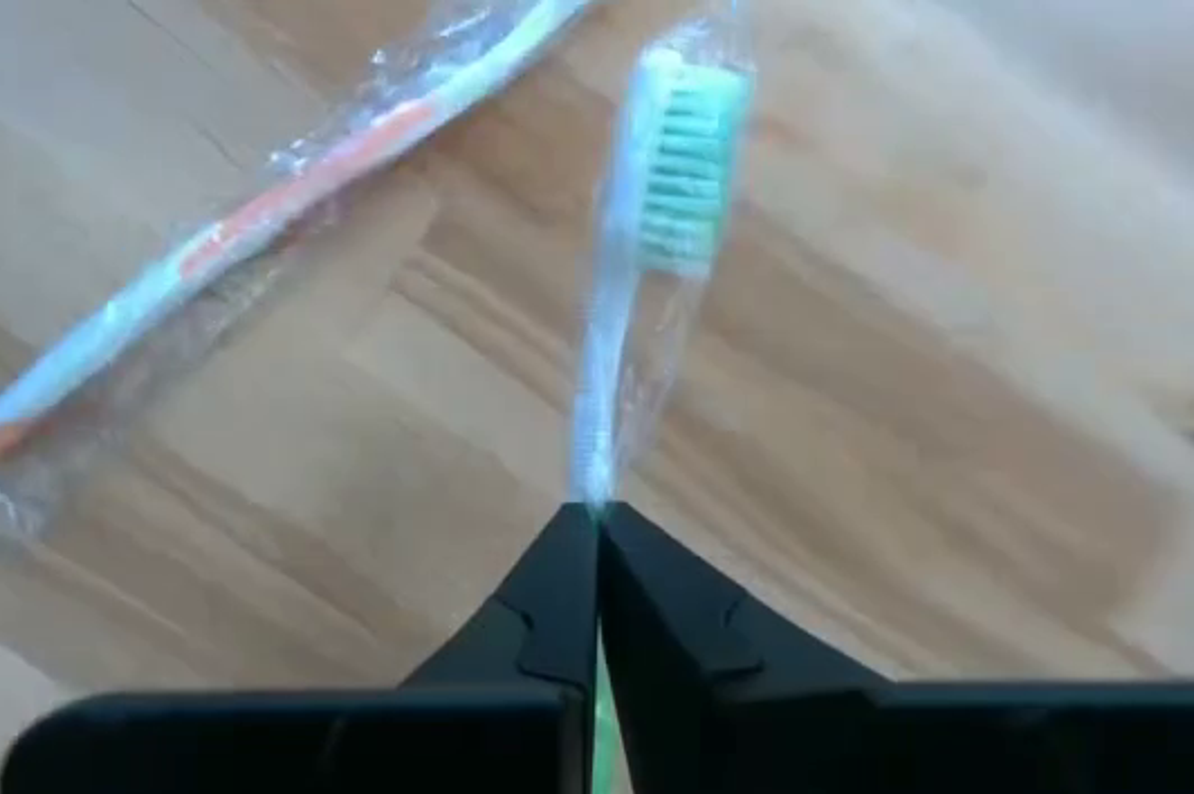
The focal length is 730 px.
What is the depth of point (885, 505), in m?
0.158
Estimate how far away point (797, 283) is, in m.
0.158
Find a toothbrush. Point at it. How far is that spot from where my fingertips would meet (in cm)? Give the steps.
Where the fingertips would meet: pixel (604, 528), depth ≈ 10.9 cm
Toothbrush: pixel (692, 79), depth ≈ 15.6 cm
Forward = object depth - fingertip depth = 15.6 - 10.9 = 4.7 cm
Right of the fingertips ≈ 2.4 cm
Down from the fingertips ≈ -8.9 cm
Distance = sqrt(forward^2 + right^2 + down^2) = sqrt(4.7^2 + 2.4^2 + (-8.9)^2) = 10.3 cm
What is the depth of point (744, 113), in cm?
15.8
